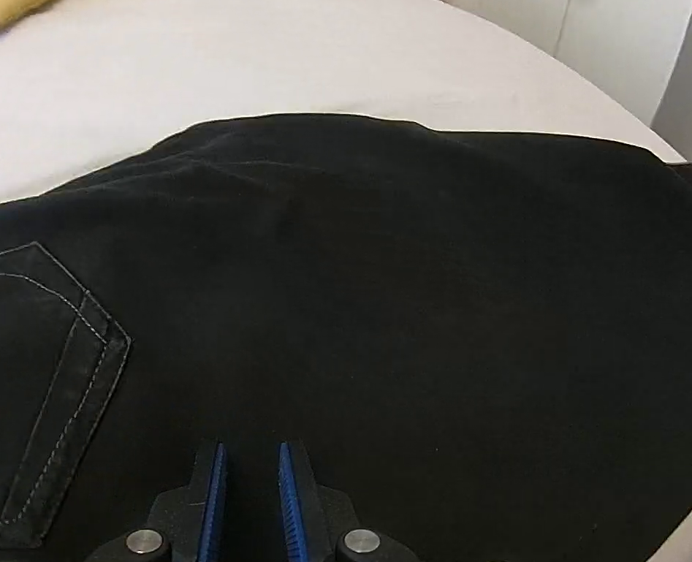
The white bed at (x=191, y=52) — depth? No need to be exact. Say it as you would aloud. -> Forty-five centimetres.
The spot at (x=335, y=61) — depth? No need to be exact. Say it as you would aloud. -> Forty-six centimetres.
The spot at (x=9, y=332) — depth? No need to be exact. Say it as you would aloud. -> Twelve centimetres.
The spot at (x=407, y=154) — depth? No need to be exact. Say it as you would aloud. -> Twenty-two centimetres.
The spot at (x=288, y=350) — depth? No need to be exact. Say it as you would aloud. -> Fourteen centimetres.
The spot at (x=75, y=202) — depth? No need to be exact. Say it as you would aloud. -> Sixteen centimetres.
